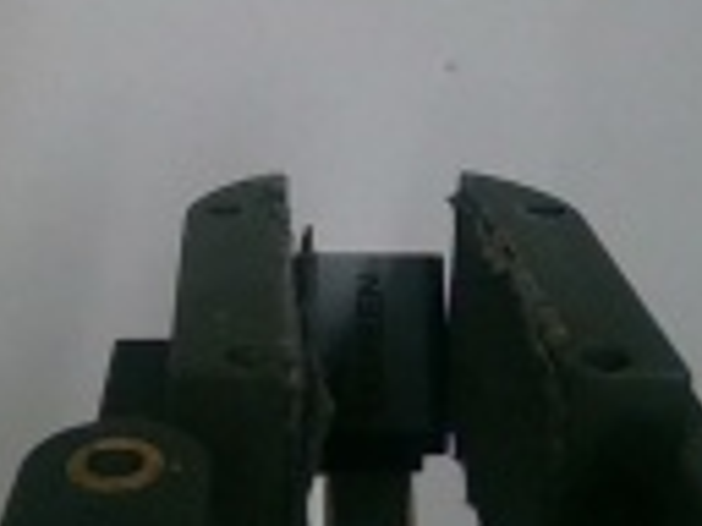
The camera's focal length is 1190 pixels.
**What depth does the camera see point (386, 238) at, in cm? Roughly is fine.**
Around 16 centimeters

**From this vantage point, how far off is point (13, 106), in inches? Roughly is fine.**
Around 6 inches

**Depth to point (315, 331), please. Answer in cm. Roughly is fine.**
Around 9 centimeters

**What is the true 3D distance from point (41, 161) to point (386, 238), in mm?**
Around 48 millimeters

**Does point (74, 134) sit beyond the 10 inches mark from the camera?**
Nope

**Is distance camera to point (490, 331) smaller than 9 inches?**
Yep

